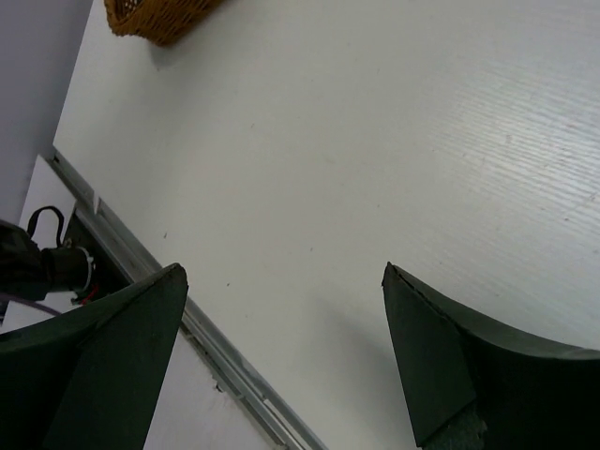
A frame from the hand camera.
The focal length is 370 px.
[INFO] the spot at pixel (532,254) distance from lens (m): 0.230
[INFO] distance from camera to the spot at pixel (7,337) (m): 0.074
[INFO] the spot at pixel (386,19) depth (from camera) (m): 0.296
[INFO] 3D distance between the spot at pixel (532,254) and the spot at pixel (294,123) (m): 0.223
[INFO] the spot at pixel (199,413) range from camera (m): 0.391
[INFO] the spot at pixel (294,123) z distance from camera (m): 0.345
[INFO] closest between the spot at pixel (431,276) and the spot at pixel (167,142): spot at pixel (431,276)
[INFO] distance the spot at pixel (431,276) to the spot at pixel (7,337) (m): 0.246
